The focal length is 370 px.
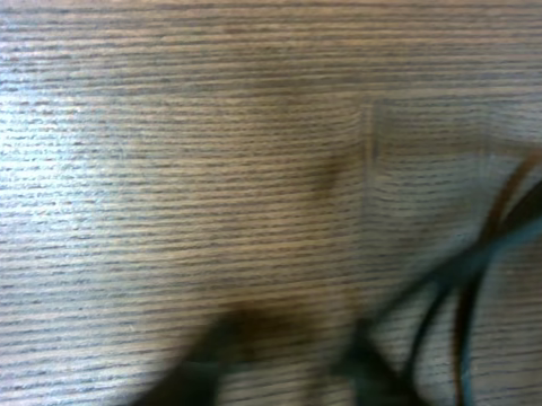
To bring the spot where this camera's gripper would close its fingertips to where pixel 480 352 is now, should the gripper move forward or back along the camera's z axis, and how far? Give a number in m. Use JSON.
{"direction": "forward", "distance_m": 0.019}

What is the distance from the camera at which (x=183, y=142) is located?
0.313ft

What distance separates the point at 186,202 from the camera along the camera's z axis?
0.097 meters

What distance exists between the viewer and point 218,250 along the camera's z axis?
99mm

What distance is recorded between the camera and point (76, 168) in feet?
0.305

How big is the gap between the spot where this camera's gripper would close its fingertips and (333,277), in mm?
21

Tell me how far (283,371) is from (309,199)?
0.051 m

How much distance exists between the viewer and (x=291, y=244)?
0.102 m

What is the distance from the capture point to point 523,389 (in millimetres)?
118

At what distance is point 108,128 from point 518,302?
0.436ft

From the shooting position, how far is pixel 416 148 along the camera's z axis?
4.09 inches

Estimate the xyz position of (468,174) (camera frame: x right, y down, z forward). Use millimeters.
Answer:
(59, -9, 107)

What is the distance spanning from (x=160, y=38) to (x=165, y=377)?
0.292 feet

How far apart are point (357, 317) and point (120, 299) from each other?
0.066 m

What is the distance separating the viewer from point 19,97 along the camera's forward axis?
0.090m

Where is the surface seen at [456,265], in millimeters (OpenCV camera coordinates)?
(57, 19, 109)

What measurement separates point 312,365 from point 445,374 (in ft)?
0.146

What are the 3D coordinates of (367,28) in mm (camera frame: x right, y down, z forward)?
(26, -48, 99)

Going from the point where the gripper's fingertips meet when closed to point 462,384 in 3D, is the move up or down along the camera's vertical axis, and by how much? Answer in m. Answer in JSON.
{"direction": "down", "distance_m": 0.025}

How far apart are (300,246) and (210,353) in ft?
0.135

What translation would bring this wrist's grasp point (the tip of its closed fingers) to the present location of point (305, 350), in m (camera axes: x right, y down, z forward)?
(0.006, 0.009, 0.011)

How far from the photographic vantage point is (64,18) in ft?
0.293
